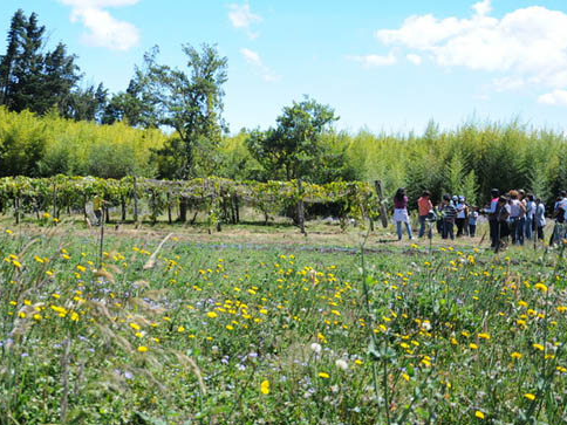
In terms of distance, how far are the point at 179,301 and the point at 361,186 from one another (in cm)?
1517

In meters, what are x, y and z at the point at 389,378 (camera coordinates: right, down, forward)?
(0.66, 1.05, 3.24)

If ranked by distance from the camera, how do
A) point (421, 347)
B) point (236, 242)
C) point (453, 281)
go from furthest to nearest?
point (236, 242)
point (453, 281)
point (421, 347)

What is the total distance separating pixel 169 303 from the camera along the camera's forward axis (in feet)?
14.3

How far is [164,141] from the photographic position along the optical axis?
26.5 metres

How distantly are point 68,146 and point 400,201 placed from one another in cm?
1741

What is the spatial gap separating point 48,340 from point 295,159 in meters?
20.1

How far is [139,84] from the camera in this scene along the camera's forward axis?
2368cm

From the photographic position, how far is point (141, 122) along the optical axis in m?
24.4

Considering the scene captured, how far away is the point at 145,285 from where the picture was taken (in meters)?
1.95

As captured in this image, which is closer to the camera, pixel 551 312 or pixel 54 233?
pixel 54 233

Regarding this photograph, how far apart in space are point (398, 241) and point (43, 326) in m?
11.3

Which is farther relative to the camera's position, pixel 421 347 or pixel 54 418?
pixel 421 347

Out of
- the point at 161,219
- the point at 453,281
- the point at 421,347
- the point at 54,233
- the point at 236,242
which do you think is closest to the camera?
the point at 54,233

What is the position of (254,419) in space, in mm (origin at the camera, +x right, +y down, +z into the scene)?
(-161, 1122, 2720)

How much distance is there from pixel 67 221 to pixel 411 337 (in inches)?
112

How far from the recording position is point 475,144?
2482cm

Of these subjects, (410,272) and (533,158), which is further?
(533,158)

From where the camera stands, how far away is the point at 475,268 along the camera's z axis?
6230mm

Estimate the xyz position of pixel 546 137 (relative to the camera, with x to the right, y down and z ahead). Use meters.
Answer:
(13.15, -3.80, 25.94)

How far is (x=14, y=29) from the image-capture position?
40074 mm

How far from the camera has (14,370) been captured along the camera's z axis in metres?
2.17

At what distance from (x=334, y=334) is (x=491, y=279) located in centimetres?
267
